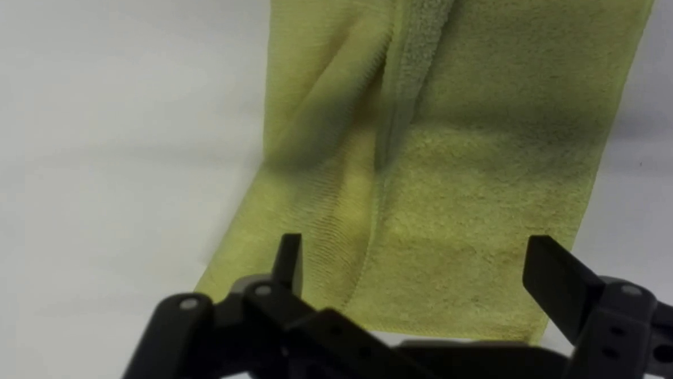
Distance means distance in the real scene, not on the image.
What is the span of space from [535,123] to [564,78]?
2.2 cm

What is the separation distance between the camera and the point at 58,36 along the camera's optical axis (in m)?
0.20

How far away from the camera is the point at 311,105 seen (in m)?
0.19

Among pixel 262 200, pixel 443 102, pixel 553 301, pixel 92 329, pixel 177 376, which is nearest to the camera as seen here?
pixel 177 376

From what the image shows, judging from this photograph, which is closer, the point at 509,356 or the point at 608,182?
the point at 509,356

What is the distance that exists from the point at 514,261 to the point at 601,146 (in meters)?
0.07

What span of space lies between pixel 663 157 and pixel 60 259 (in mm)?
326

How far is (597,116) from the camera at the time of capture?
18.6cm

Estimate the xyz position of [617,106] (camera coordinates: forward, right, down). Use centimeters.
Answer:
(18.4, 12.4, -3.7)

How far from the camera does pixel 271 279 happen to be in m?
0.12

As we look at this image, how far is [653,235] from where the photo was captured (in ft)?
0.67

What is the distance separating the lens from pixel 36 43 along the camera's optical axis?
20.2cm

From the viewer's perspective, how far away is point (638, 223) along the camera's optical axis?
20.3cm

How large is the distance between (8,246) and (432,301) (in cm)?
25.4

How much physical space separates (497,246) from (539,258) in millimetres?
64

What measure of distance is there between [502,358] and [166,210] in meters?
0.19

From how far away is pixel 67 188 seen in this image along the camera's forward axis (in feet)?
0.76

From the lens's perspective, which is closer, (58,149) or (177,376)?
(177,376)

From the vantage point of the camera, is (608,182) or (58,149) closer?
(608,182)

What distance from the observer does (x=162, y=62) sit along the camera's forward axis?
200 millimetres

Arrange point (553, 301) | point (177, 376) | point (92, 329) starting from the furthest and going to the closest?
point (92, 329)
point (553, 301)
point (177, 376)

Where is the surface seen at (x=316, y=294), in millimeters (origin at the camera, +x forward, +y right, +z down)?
(229, -11, 58)

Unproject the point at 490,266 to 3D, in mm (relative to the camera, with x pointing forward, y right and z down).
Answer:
(218, 80, 40)
